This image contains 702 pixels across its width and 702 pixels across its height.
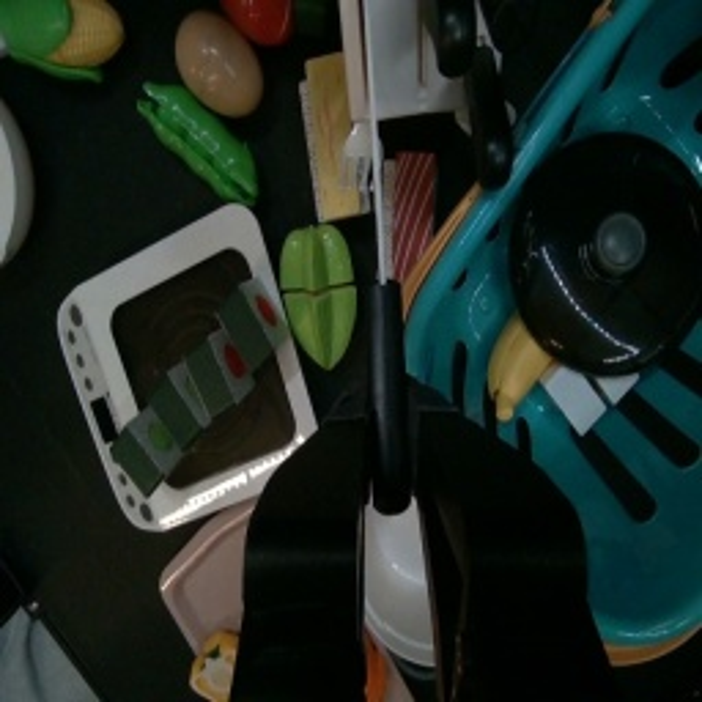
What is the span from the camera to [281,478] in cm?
8.8

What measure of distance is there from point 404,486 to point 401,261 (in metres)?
0.188

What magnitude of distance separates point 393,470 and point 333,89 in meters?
0.217

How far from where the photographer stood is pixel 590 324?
10.47 inches

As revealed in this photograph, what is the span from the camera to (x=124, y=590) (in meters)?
0.378

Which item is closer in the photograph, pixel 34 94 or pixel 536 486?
pixel 536 486

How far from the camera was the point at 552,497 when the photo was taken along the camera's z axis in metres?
0.075

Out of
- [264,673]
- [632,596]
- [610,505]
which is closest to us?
[264,673]

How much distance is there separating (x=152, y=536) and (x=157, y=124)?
25.0 cm

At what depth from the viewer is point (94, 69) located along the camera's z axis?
11.79 inches

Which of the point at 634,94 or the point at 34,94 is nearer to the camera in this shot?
the point at 634,94

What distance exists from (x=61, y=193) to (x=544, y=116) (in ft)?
1.124

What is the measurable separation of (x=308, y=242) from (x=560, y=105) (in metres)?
0.162

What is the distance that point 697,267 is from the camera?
0.255 metres

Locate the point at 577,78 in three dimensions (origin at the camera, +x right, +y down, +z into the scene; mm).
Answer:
(90, -82, 170)

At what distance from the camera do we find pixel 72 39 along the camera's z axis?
279mm

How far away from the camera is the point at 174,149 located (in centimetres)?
29.6

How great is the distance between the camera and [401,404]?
0.121m

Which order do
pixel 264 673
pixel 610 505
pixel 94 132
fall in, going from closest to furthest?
pixel 264 673, pixel 610 505, pixel 94 132

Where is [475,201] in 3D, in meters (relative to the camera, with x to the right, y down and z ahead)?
(0.054, -0.049, 0.187)

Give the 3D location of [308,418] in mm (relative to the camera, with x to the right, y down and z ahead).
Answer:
(-30, 36, 312)

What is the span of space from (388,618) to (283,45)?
314mm

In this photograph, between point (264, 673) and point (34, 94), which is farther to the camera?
point (34, 94)
